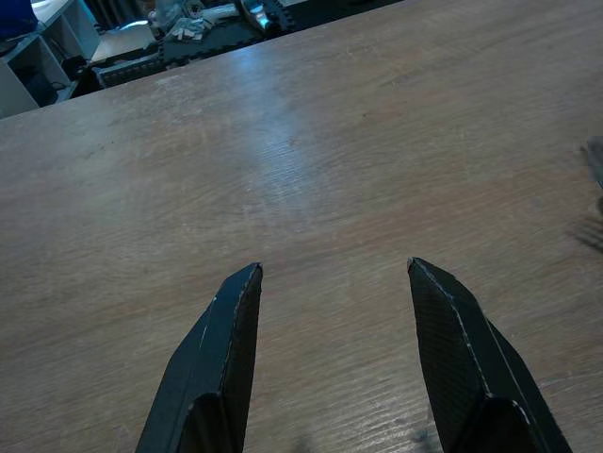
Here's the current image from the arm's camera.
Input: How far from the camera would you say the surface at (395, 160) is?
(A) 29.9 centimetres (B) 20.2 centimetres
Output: (A)
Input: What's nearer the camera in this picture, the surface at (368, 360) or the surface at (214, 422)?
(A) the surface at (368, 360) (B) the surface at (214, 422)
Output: (B)
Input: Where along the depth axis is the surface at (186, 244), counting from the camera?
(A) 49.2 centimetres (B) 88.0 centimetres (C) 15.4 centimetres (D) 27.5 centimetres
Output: (D)
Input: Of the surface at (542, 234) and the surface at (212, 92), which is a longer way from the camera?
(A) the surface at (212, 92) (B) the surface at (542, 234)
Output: (A)
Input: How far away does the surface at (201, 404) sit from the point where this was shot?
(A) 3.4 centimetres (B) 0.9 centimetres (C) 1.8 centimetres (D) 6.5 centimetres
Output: (D)
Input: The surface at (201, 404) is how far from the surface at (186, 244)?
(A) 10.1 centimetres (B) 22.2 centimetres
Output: (B)
